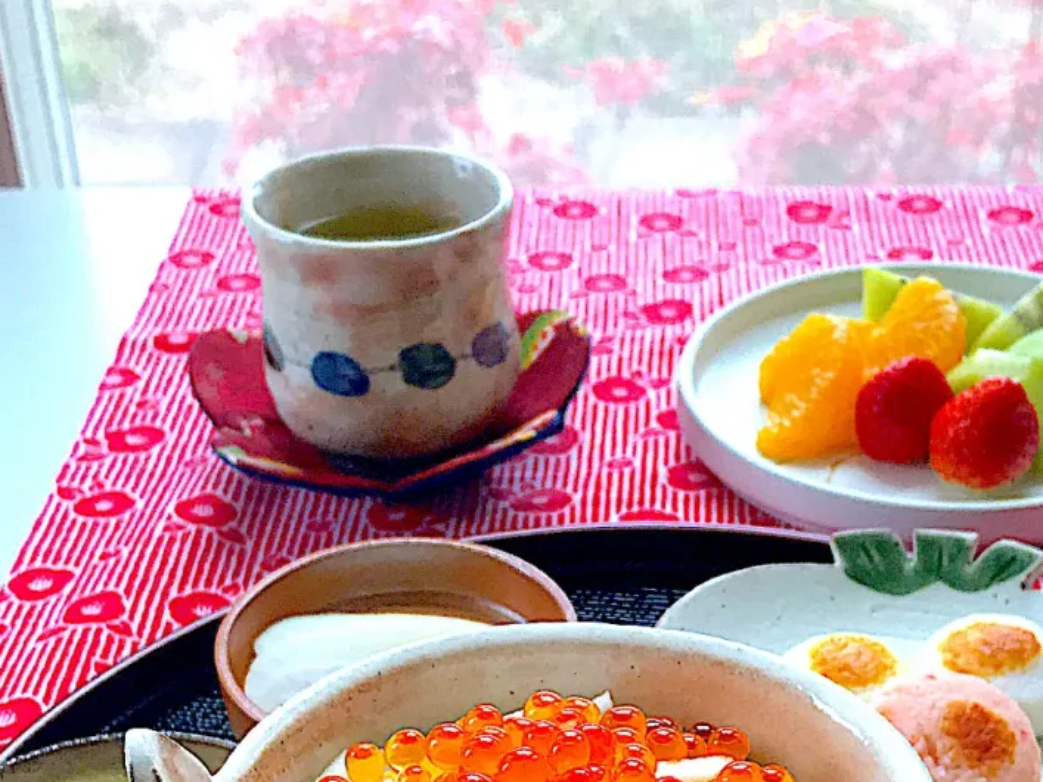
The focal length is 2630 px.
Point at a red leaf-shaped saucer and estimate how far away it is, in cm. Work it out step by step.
Pixel: (362, 475)
Edge pixels: (214, 425), (573, 396)
Apparent size = sqrt((573 - 214)^2 + (425 - 396)^2) = 360 px
Physical size ≈ 10.2 cm
Depth = focal length * physical size / apparent size = 2630 * 10.2 / 360 = 74.5 cm
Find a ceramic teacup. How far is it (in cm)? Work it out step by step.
Pixel: (388, 298)
Edge pixels: (365, 152), (406, 453)
Apparent size = sqrt((406 - 365)^2 + (453 - 152)^2) = 304 px
Physical size ≈ 8.2 cm
Depth = focal length * physical size / apparent size = 2630 * 8.2 / 304 = 70.9 cm
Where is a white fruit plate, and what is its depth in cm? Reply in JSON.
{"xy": [950, 585], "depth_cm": 66.0}
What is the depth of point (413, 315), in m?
0.70
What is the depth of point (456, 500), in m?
0.74
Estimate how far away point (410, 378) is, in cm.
70.8
